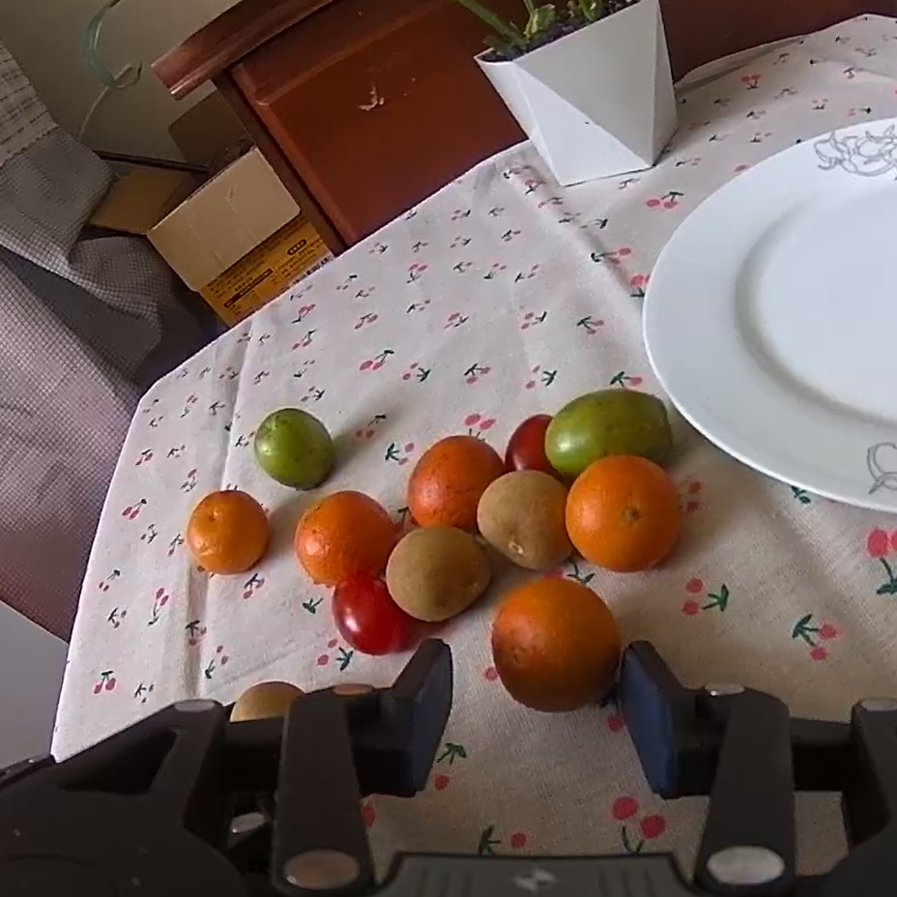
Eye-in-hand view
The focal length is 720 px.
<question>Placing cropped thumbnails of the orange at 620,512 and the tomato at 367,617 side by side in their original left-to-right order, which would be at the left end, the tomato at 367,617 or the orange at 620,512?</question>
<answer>the tomato</answer>
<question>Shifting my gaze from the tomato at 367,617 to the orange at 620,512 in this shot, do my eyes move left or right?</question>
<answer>right</answer>
